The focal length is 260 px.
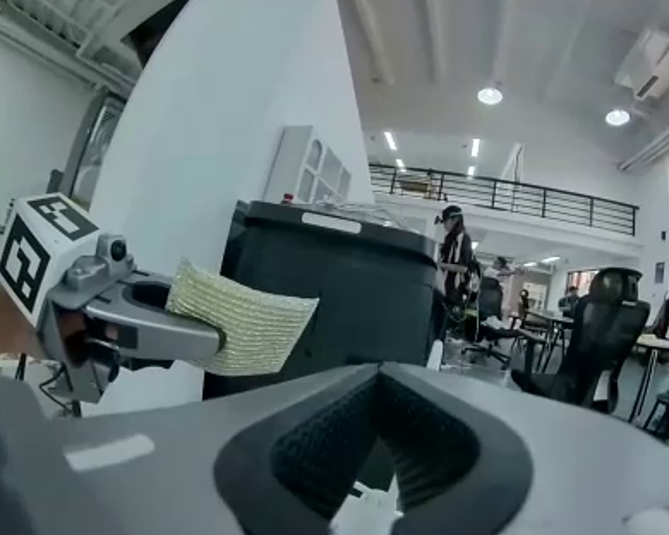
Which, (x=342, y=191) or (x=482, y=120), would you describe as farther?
(x=482, y=120)

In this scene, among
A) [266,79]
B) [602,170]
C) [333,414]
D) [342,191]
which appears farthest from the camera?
[602,170]

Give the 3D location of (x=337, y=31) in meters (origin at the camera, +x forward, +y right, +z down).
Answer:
(1.880, -0.067, -2.207)

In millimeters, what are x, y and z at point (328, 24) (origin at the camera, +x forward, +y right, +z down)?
(1755, -146, -2148)

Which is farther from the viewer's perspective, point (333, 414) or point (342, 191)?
point (342, 191)

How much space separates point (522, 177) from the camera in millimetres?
4454

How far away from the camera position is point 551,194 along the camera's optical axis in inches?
164.73

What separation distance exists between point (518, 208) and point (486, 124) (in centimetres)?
201.5

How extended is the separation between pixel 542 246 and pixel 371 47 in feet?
18.330

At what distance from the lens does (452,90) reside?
4392mm

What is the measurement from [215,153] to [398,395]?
570 millimetres

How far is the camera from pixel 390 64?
4.358 meters

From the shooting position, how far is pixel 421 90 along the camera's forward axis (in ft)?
15.407

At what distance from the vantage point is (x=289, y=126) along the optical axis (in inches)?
72.30

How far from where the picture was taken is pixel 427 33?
332.7cm

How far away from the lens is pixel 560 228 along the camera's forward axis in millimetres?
4105

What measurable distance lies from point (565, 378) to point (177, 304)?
59.18 inches

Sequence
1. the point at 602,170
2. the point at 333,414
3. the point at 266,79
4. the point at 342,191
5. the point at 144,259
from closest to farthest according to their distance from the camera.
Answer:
1. the point at 333,414
2. the point at 144,259
3. the point at 266,79
4. the point at 342,191
5. the point at 602,170

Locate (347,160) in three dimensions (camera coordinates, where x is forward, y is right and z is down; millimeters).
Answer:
(2694, 119, -1177)

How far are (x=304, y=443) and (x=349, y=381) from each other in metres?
0.030

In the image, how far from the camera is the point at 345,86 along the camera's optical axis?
2333 millimetres

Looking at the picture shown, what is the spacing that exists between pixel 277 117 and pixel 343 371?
6.704 feet
